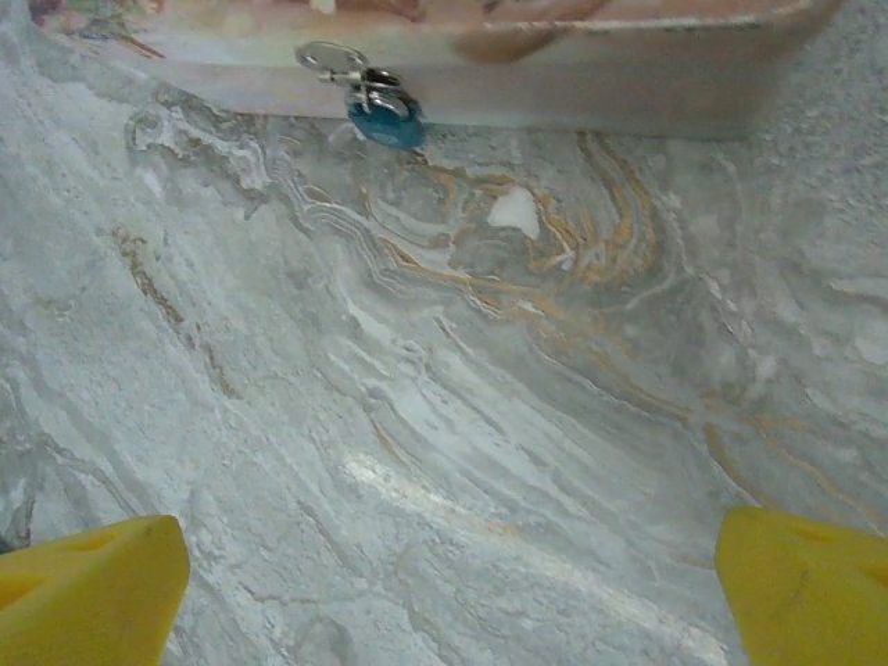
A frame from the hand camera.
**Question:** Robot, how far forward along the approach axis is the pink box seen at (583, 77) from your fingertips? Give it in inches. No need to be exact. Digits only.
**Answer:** 4

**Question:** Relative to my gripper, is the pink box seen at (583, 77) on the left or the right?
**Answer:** right

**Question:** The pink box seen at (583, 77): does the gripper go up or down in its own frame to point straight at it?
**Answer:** up

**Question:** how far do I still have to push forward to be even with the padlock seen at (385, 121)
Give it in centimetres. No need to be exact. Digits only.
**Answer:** 13

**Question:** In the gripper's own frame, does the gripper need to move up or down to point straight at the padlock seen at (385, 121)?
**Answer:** up

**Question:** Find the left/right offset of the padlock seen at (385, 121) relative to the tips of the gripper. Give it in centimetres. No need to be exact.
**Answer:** left: 2

